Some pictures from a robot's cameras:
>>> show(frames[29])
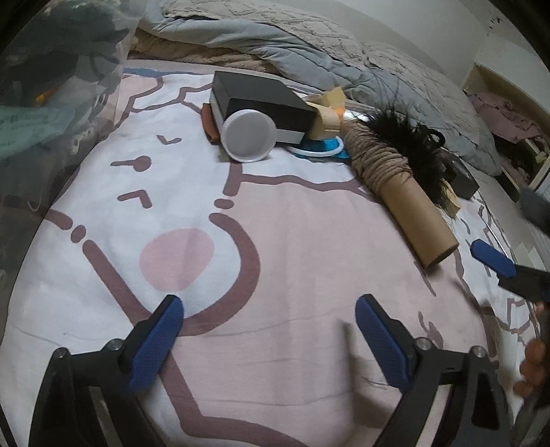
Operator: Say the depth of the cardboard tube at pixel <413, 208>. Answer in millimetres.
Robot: 183 millimeters.
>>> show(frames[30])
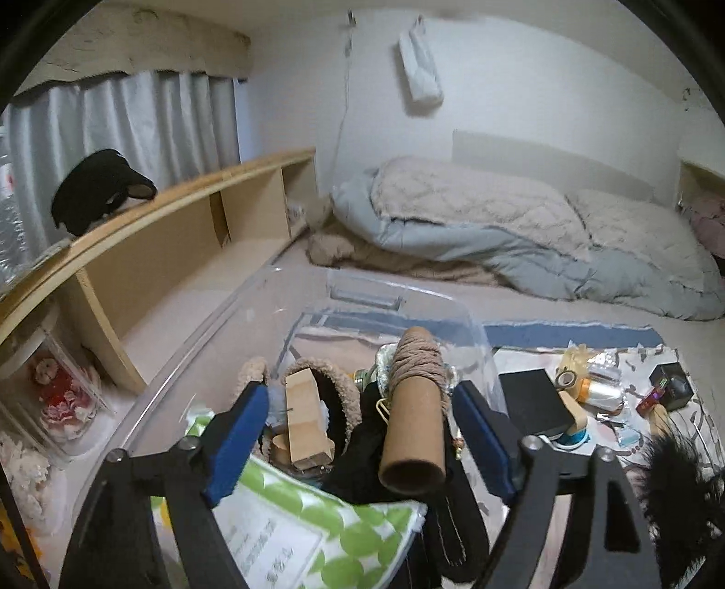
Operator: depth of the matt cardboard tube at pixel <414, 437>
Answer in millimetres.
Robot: 164 millimeters.
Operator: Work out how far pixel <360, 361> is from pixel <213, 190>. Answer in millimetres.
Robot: 459 millimeters.
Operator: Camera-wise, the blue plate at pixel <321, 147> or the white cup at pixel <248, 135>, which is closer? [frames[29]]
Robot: The white cup.
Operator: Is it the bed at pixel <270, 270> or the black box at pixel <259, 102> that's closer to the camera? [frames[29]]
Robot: The bed.
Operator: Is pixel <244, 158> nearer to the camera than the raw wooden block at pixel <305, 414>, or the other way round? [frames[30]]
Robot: The raw wooden block at pixel <305, 414>.
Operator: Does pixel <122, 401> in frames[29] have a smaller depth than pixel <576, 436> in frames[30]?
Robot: Yes.
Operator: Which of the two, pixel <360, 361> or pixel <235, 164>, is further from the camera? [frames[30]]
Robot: Pixel <235, 164>.
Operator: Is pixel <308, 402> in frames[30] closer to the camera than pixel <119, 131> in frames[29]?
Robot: No.
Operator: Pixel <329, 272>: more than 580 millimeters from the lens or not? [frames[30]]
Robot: No.
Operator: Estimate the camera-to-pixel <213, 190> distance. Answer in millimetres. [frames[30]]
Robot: 509 millimeters.
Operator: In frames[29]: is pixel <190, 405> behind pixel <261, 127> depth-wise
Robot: No.
